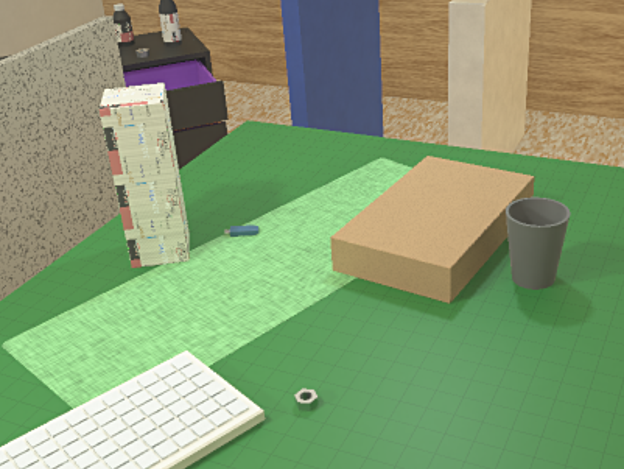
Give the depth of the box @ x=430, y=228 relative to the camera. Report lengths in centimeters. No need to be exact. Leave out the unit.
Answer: 99
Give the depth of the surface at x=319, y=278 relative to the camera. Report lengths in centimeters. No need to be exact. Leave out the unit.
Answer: 100
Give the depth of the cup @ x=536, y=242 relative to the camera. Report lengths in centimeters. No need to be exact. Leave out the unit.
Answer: 91
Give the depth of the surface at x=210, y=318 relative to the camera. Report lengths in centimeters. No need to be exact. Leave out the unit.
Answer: 95
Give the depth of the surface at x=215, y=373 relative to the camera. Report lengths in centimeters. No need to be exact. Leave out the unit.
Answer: 84
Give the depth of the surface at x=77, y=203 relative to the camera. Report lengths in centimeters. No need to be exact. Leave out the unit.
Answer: 149
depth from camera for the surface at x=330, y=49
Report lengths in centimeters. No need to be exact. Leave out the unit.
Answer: 262
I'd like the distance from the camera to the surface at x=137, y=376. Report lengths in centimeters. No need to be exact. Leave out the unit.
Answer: 85
